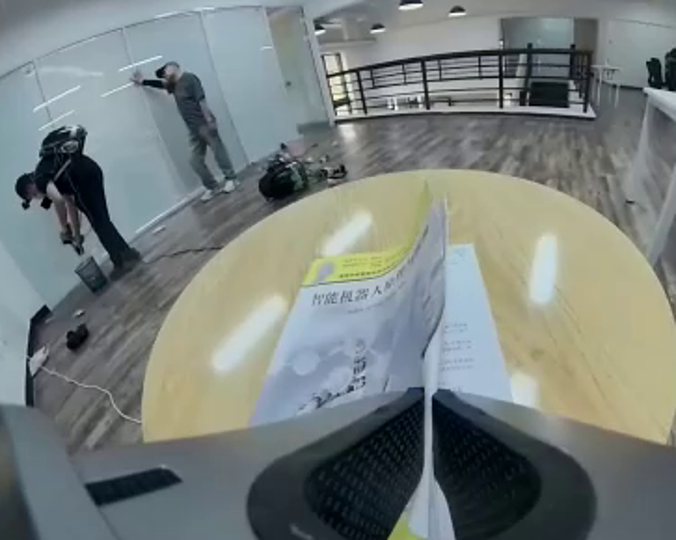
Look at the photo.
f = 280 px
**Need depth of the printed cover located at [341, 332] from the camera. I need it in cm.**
Looks like 24.2 cm.

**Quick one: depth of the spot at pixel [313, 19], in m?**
Roughly 4.346 m from the viewpoint.

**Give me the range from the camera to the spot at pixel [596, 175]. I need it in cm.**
I'd say 146.3 cm.

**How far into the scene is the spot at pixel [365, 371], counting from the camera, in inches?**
Maybe 8.1 in.

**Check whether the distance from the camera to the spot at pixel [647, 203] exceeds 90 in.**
Nope

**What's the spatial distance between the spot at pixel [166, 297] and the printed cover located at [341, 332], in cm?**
212.0 cm or so.

